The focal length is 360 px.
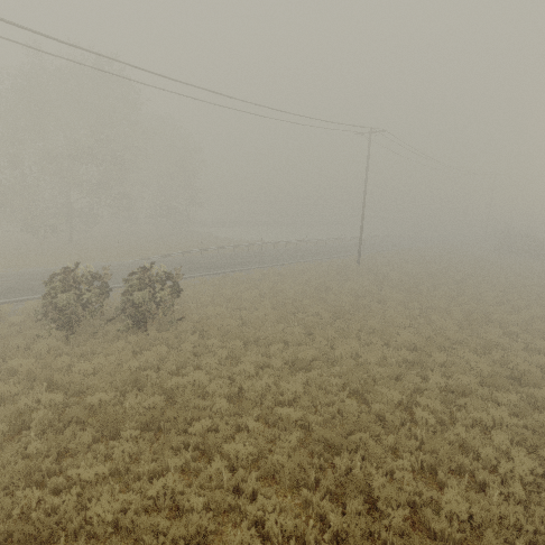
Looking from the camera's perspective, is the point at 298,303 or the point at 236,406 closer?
the point at 236,406

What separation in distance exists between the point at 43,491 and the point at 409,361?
37.6 feet

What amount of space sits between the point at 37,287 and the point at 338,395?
17.9 metres

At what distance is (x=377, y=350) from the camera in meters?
13.3

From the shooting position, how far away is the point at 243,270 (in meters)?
28.6

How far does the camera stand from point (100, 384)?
33.2 ft

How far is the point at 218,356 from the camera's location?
12769 mm

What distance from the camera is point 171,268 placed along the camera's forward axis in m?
27.0

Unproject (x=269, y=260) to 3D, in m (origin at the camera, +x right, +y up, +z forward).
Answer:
(-0.21, 1.15, 32.77)

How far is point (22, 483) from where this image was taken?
6.78 meters

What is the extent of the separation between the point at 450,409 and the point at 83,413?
390 inches

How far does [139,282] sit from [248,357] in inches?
223

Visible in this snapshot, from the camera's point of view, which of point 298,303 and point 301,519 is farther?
point 298,303

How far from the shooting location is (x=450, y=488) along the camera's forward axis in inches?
289

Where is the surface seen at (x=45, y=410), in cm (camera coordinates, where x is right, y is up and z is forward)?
(-547, -331, 908)

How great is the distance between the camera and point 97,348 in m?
13.4

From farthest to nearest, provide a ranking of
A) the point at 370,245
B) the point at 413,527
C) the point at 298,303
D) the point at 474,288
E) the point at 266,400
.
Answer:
the point at 370,245, the point at 474,288, the point at 298,303, the point at 266,400, the point at 413,527

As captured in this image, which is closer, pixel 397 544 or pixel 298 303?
pixel 397 544

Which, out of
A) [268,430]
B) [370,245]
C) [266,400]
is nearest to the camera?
[268,430]

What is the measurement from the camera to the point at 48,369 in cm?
1116

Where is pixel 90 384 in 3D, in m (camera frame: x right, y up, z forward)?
(-5.31, -3.23, 10.91)

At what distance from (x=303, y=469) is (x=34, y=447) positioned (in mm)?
5805
